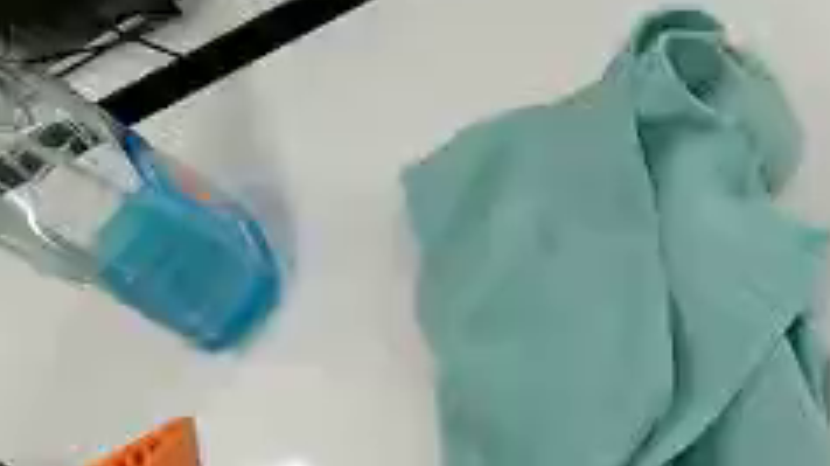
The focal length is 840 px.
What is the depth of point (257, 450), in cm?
37.9
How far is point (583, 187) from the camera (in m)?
0.321
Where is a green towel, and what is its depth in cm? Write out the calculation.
Location: (618, 282)
Edge pixels: (431, 346), (807, 309)
Size in pixels = sqrt((807 - 431)^2 + (346 - 309)^2) = 378 px
True size ≈ 14.3 cm
Depth = focal length * true size / size in pixels = 840 * 14.3 / 378 = 31.8 cm
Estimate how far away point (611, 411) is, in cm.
29.2
